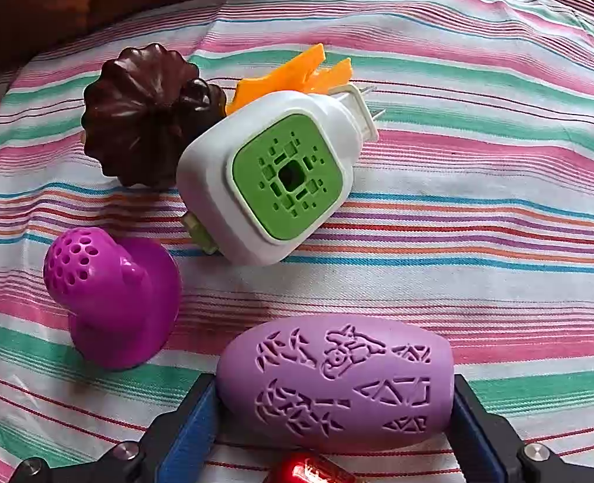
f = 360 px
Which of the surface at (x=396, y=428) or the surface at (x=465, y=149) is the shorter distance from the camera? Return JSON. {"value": "surface at (x=396, y=428)"}
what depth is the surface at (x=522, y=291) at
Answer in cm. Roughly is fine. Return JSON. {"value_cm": 12}
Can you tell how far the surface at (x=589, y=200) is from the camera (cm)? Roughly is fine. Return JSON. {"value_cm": 14}
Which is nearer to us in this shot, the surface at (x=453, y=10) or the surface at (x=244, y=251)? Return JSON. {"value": "surface at (x=244, y=251)"}
